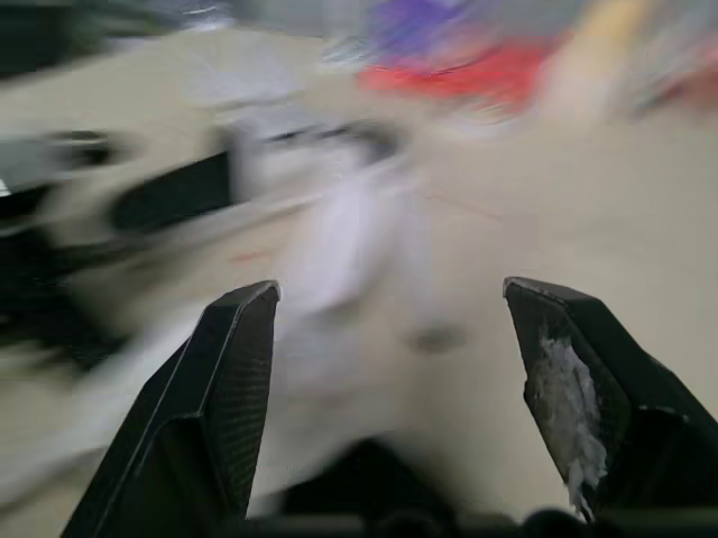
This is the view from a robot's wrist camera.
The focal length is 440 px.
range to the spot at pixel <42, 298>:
20.2 cm
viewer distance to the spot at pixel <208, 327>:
7.3 cm
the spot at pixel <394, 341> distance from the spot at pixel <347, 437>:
6.0 cm
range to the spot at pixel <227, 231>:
31.6 cm
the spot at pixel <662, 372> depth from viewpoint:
6.2 cm
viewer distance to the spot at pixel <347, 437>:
19.5 cm
